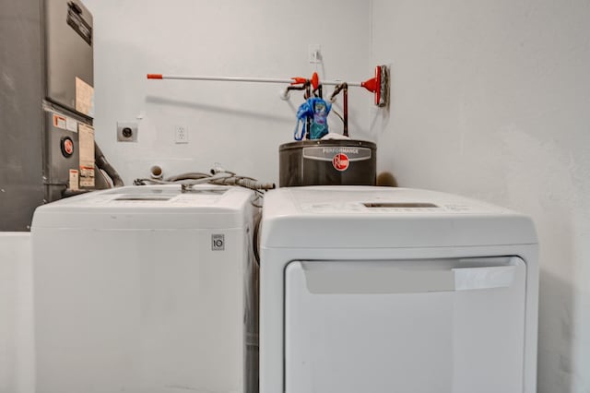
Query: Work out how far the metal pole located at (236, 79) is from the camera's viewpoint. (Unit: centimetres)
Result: 217.4 centimetres
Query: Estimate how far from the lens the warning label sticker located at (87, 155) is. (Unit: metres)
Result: 1.803 metres
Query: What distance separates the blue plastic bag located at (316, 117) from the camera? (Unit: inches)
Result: 78.5 inches
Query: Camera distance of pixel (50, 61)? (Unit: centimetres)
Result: 150.7 centimetres
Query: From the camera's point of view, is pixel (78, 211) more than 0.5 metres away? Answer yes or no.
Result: yes
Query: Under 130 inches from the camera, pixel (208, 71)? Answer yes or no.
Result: yes
